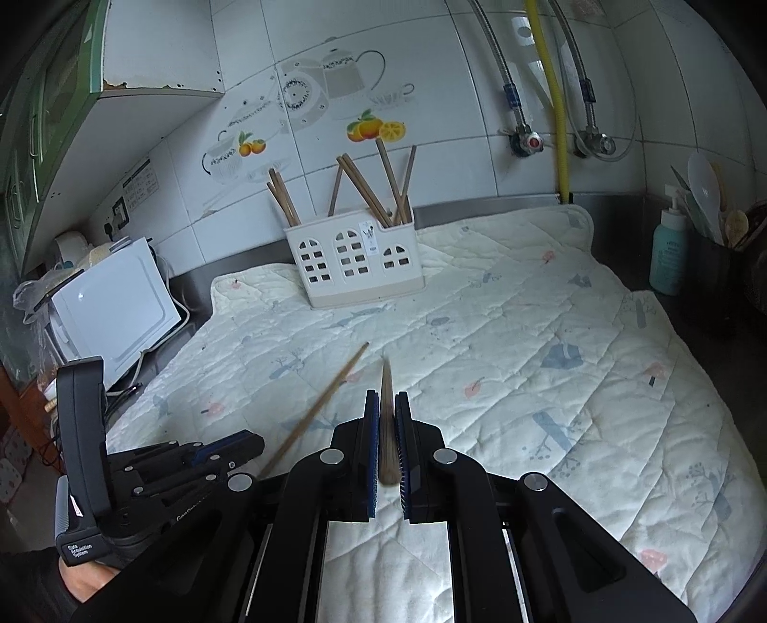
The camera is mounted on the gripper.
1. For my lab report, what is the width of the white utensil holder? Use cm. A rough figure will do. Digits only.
19
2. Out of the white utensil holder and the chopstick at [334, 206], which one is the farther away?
chopstick
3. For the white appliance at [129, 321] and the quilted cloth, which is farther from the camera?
white appliance
